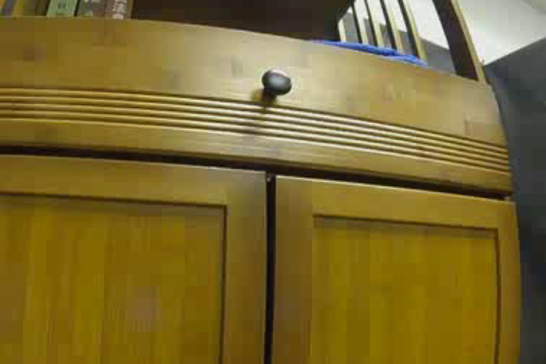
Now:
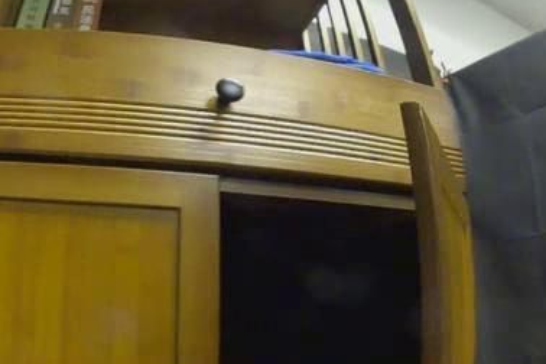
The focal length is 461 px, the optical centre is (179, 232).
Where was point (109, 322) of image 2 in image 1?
[151, 324]
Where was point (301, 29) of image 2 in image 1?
[336, 20]
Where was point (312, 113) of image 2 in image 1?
[358, 107]
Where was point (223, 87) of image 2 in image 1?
[269, 79]
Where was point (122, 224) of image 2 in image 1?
[165, 222]
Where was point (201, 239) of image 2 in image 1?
[247, 238]
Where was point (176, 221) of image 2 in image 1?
[222, 220]
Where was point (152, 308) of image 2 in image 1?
[196, 309]
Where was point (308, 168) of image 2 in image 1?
[354, 164]
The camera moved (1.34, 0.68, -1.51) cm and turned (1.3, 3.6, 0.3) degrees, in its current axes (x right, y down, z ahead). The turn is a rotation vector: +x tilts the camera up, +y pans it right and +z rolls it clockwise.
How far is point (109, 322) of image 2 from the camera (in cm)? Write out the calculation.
Same point in image 1: (151, 324)
Lens distortion: too large to triangulate
Estimated depth: about 35.9 cm
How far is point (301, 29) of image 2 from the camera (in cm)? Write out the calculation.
Same point in image 1: (336, 20)
Lens distortion: too large to triangulate
Estimated depth: about 89.8 cm
